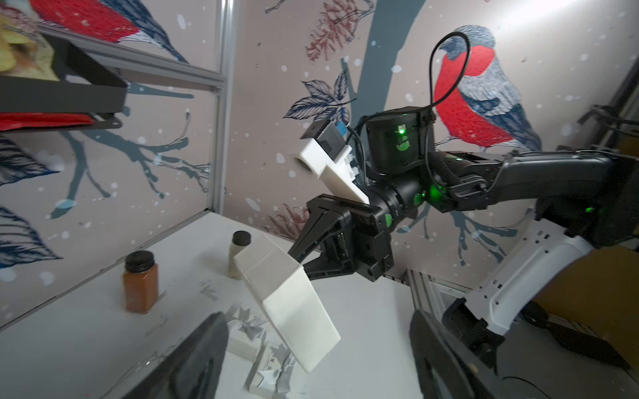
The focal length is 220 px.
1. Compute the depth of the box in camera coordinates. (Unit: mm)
138 millimeters
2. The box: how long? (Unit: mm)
97 millimeters
